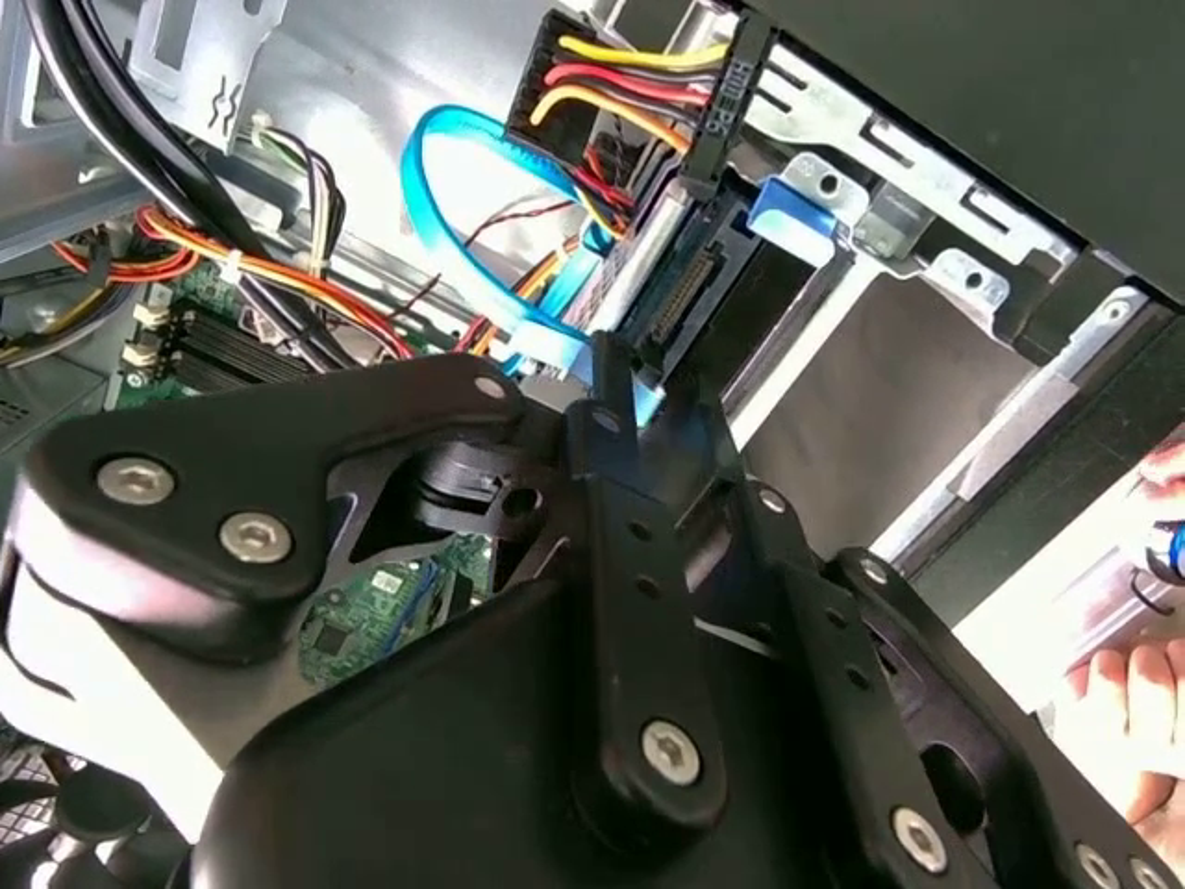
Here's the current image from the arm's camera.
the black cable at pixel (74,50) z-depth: 157 millimeters
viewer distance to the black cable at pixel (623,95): 114 millimeters
